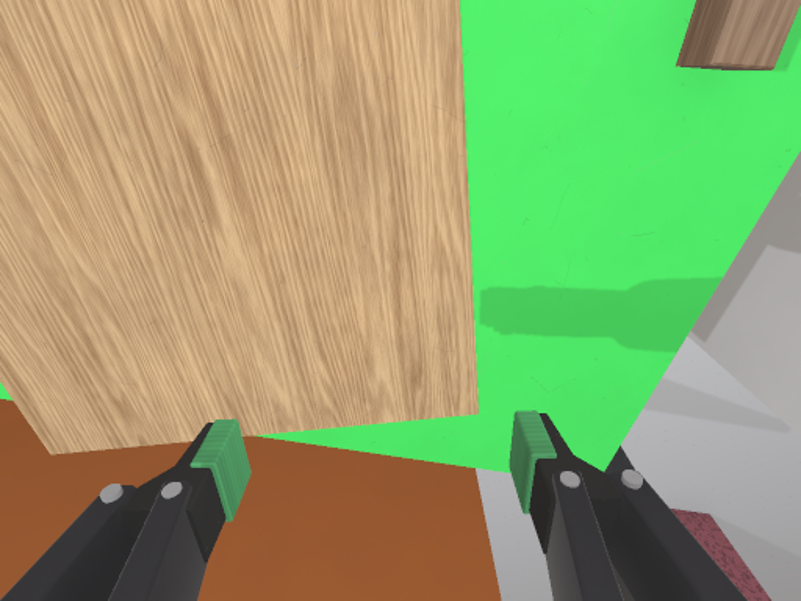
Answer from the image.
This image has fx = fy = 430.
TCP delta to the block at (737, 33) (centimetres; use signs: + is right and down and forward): +13.3, -11.9, +8.4
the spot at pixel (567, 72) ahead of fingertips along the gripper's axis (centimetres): 11.0
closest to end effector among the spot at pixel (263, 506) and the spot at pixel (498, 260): spot at pixel (498, 260)
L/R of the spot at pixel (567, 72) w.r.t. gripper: right
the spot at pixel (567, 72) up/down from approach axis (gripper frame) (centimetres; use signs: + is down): -10.8
